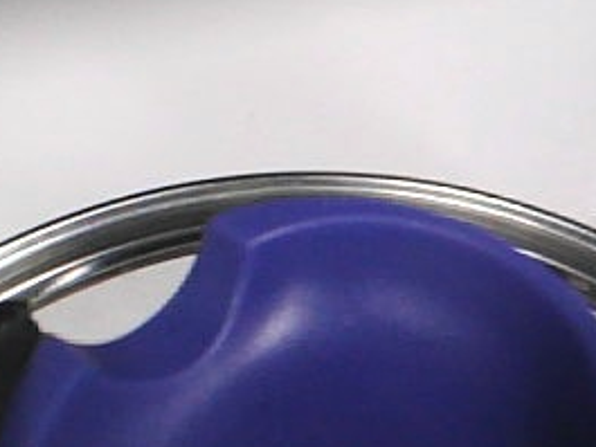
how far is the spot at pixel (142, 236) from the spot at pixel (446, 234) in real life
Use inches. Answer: 2.8
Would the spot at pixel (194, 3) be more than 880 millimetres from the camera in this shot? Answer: no
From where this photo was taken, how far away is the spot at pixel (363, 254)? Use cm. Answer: 10.6
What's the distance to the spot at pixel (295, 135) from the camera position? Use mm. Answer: 449
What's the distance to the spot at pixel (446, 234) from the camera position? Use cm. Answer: 10.7
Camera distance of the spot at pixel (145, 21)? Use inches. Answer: 15.9
